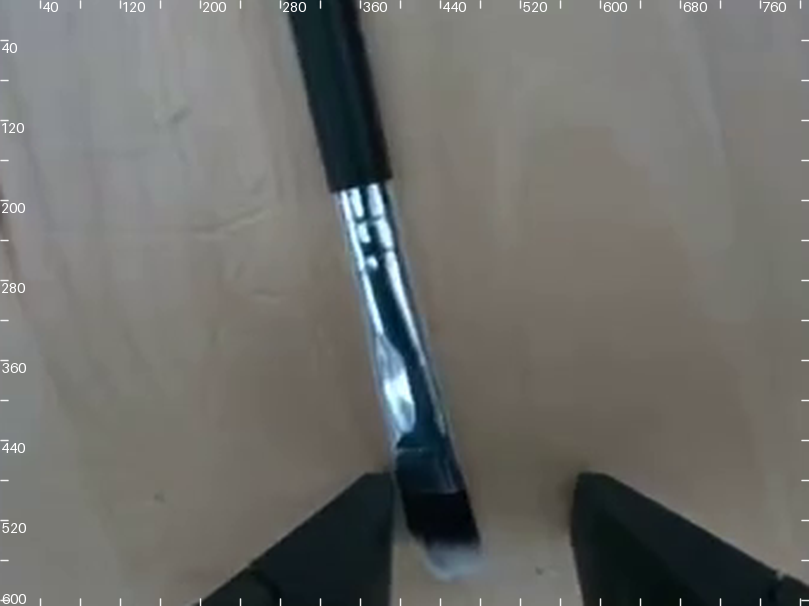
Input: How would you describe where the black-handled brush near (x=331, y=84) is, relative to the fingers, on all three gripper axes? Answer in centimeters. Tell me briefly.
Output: 1.7cm left, 5.6cm up and 0.5cm back in the gripper frame.
